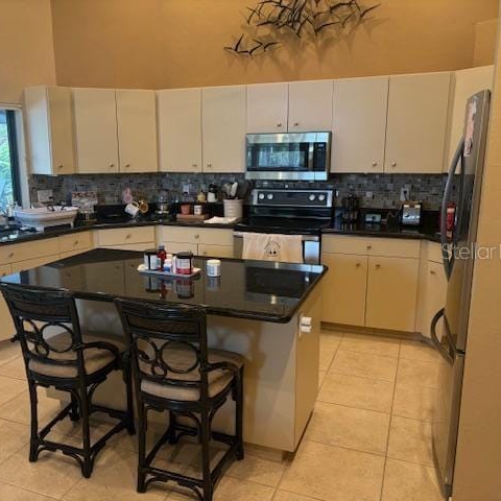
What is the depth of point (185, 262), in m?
2.672
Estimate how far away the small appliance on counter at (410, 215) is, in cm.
419.1
